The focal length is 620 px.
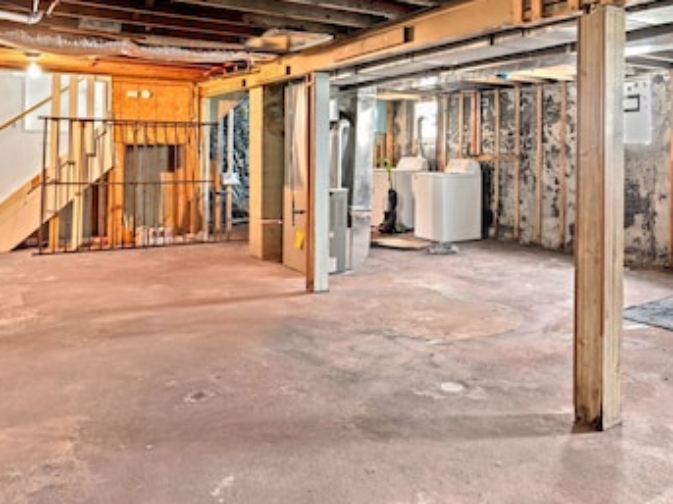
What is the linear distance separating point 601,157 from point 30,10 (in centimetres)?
387

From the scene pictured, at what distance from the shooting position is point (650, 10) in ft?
9.00

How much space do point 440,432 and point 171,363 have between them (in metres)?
1.68

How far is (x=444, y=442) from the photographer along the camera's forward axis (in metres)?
2.57

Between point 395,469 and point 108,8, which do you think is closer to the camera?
point 395,469

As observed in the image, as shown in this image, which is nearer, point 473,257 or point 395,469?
point 395,469

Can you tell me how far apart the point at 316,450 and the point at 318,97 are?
333cm

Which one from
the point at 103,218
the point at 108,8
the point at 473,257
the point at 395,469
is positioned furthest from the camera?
the point at 103,218

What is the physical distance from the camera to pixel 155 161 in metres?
9.29

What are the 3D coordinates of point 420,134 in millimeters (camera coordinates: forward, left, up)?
(9294, -1309, 1810)

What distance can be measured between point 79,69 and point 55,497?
658 cm

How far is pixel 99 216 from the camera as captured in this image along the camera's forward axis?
29.4 ft

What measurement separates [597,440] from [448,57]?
2.94 metres

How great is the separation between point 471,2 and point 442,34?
33 centimetres

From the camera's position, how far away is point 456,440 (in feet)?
8.47

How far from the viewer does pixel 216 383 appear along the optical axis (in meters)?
3.34

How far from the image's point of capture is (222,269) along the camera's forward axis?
6.48 meters

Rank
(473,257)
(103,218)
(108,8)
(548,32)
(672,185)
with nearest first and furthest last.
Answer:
(548,32)
(108,8)
(672,185)
(473,257)
(103,218)

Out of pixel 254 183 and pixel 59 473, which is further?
pixel 254 183

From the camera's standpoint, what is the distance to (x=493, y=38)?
3713mm

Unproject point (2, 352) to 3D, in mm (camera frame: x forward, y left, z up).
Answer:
(4030, 1907, -557)

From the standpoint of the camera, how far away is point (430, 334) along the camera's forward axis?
13.4ft

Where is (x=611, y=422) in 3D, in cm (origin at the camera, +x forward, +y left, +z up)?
(262, -119, -73)
